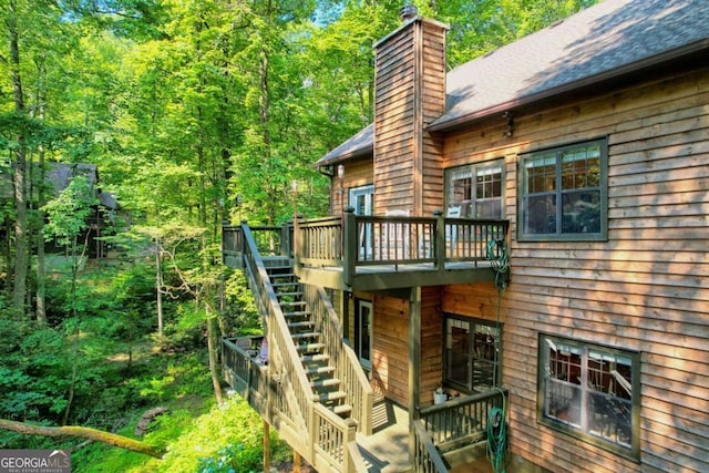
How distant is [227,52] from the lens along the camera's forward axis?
14.1 meters

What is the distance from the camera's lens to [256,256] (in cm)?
799

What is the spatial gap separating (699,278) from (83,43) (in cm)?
2117

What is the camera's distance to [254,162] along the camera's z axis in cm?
1308

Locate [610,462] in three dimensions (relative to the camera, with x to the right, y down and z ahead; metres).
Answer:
(3.33, 2.93, 4.86)

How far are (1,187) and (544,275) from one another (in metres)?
22.2

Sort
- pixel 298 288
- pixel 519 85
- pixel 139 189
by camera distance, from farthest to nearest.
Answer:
pixel 139 189, pixel 298 288, pixel 519 85

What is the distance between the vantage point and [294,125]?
15.2m

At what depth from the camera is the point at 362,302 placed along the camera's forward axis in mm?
9961

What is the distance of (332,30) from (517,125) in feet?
40.4

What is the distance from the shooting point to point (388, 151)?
789 cm

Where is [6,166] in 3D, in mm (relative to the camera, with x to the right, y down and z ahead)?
(-11453, -2294, 12305)

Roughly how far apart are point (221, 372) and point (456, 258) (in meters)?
12.9

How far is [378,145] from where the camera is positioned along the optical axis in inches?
322

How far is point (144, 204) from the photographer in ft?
41.1

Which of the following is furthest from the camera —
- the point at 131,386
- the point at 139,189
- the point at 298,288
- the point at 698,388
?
the point at 131,386

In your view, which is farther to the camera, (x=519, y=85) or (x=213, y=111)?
(x=213, y=111)

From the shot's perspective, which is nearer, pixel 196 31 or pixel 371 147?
pixel 371 147

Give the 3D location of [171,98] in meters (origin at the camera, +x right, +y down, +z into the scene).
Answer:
(-6.83, -5.16, 13.95)

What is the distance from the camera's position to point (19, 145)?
11.1 m

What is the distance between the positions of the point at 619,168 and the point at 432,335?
4.18m

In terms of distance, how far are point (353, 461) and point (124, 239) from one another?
12.1 metres

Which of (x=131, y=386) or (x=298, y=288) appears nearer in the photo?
(x=298, y=288)
